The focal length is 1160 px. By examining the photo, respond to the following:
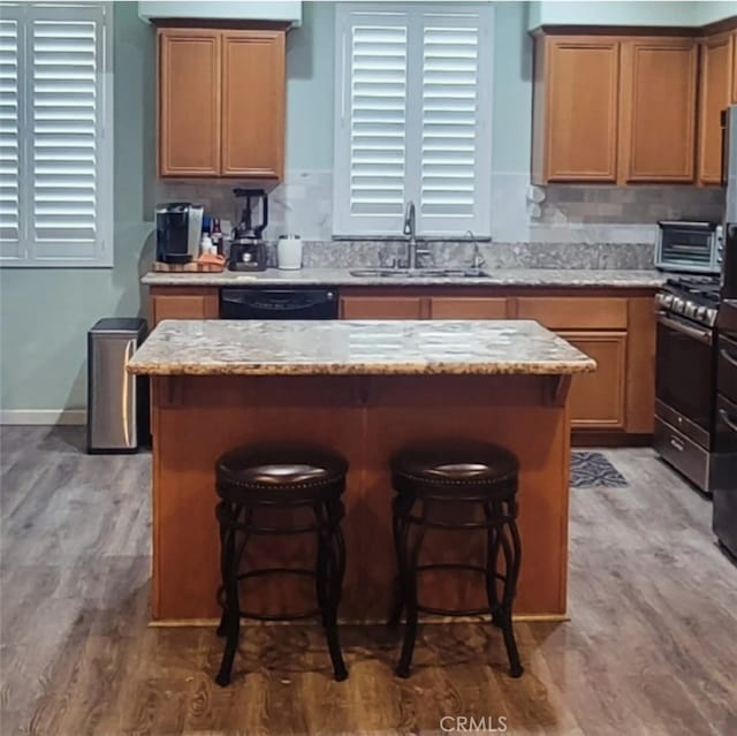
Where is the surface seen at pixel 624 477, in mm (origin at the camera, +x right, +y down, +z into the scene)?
(1214, 518, 5508)

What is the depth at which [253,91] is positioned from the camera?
5996 mm

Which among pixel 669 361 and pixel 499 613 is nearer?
pixel 499 613

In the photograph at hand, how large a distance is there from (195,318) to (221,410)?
7.60 feet

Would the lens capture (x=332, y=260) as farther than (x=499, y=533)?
Yes

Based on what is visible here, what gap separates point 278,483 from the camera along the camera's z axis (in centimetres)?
319

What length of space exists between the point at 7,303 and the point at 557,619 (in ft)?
12.9

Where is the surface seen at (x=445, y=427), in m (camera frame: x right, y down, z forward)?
(0.24, 0.19, 3.63)

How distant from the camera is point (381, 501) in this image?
364cm

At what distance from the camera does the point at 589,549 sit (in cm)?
443

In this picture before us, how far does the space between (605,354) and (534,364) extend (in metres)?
2.71

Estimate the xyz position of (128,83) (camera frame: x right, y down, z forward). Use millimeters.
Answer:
(-1294, -1533, 6270)

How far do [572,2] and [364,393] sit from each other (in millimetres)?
3233

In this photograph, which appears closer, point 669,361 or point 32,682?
point 32,682

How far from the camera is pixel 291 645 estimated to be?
3.49 metres

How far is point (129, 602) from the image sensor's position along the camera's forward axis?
384 centimetres

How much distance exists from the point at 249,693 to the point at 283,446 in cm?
73

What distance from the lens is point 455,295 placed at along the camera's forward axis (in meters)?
5.87

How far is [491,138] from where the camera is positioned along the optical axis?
6.36m

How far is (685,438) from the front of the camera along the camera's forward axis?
17.5ft

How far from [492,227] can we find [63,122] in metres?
2.40
